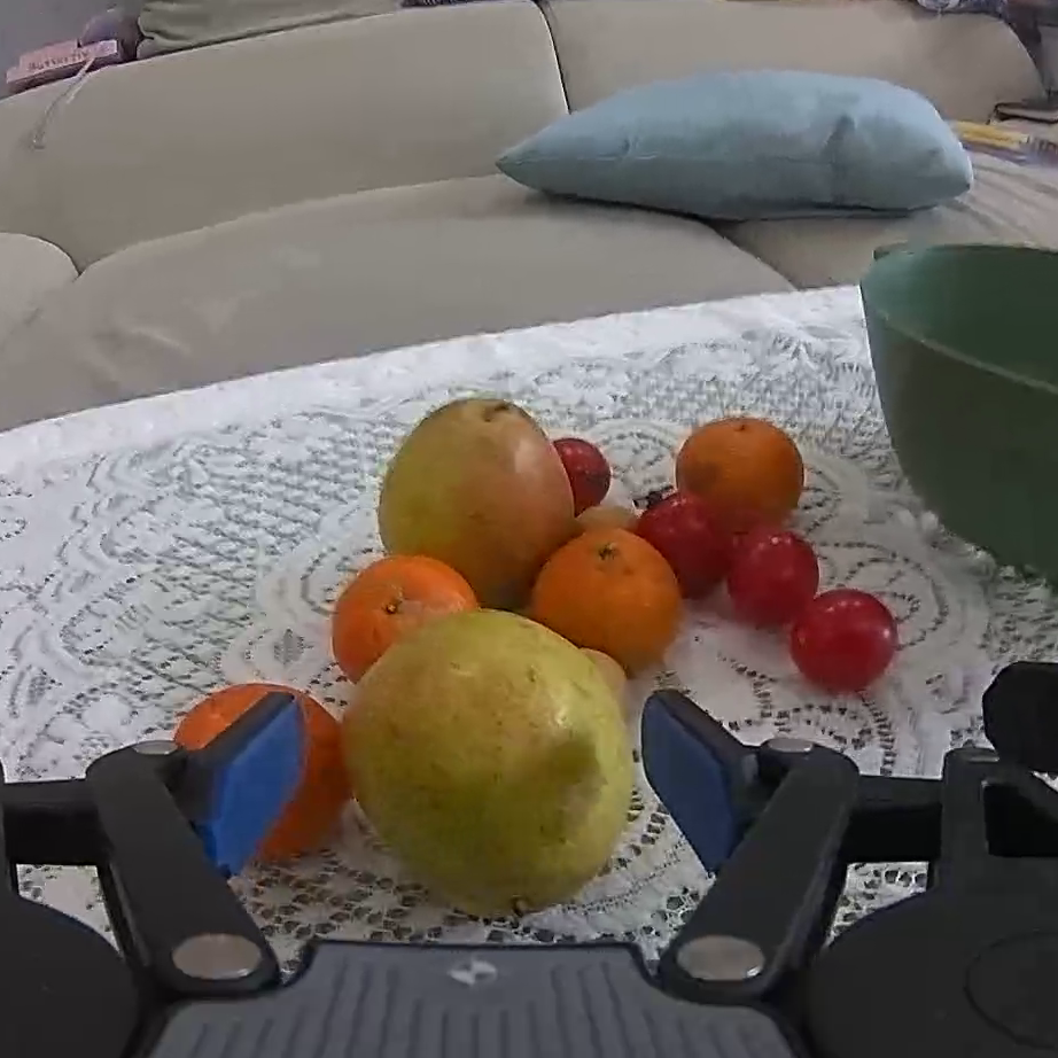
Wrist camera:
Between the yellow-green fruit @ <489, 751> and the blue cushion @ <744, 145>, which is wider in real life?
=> blue cushion
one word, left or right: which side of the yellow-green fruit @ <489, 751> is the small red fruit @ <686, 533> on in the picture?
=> right
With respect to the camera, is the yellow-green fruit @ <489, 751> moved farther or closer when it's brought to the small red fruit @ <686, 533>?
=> farther
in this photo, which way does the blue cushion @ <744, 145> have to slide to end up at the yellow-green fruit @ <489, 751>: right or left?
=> left
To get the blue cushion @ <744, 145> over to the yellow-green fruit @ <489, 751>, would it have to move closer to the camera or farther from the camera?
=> closer
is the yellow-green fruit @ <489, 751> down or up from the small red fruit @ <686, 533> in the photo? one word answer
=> down
